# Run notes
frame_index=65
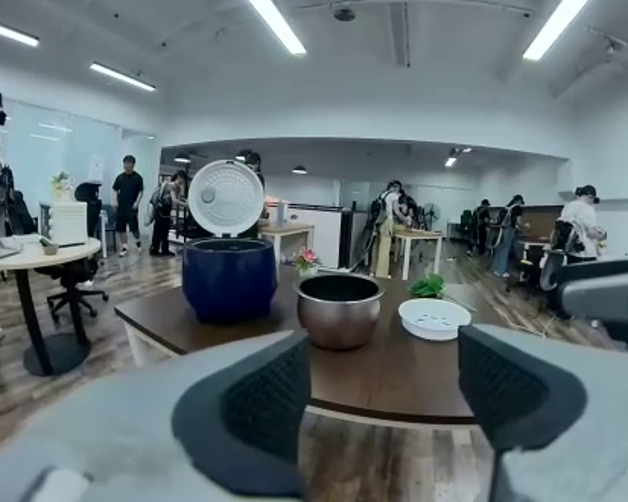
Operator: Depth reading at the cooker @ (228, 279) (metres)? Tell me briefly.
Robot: About 0.64 m.
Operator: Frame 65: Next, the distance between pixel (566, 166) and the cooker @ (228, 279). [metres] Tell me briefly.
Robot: Roughly 4.16 m in a straight line.
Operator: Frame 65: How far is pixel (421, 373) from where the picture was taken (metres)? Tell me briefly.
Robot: Around 0.44 m.
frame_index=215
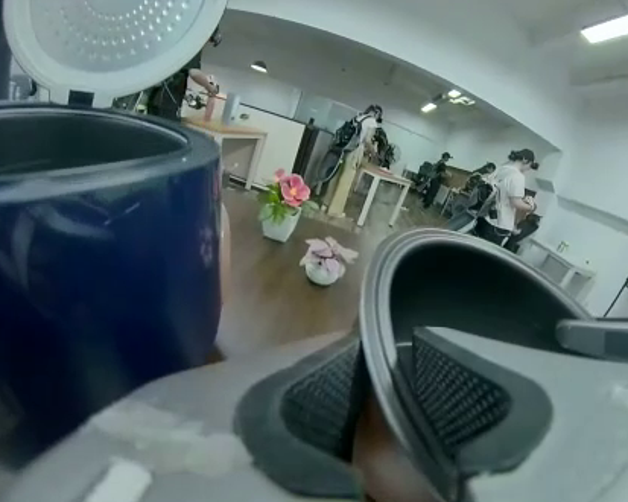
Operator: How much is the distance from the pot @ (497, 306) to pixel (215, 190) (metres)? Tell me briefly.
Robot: Roughly 0.23 m.
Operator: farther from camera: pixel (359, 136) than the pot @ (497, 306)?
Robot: Yes.
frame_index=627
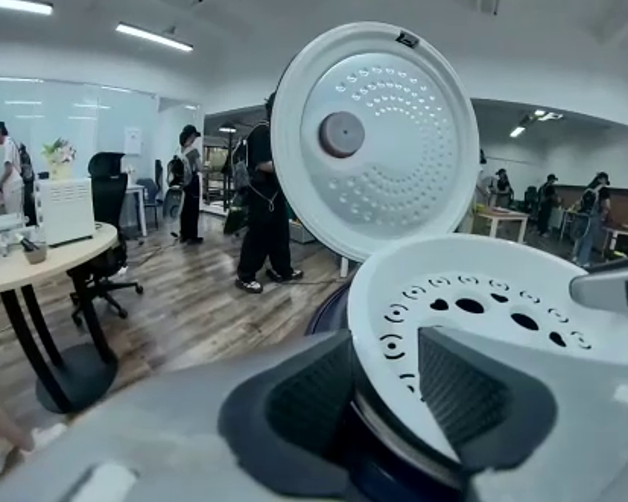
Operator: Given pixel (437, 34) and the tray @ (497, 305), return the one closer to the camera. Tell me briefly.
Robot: That's the tray @ (497, 305).
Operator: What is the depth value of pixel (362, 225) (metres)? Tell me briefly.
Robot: Somewhere near 0.23 m.
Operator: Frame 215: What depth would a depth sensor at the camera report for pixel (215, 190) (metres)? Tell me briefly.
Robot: Pixel (215, 190) sits about 0.15 m away.
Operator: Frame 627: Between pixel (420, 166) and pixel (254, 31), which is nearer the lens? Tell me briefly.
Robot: Pixel (420, 166) is the nearer one.
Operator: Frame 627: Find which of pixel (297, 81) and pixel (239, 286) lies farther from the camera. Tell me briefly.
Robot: I'd go with pixel (239, 286).
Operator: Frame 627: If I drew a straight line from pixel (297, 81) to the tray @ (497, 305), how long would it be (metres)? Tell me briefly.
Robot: ~0.25 m
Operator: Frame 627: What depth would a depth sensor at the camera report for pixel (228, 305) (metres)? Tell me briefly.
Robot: Roughly 1.89 m.
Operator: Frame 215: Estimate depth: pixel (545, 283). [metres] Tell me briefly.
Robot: Maybe 0.13 m.
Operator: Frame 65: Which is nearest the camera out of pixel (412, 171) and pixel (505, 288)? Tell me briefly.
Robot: Pretty sure it's pixel (505, 288).
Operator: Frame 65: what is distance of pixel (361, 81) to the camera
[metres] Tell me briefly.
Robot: That's 2.90 m.
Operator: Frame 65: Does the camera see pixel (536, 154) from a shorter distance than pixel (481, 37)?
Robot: No.
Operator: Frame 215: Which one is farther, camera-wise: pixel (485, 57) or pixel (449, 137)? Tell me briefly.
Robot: Pixel (449, 137) is further away.
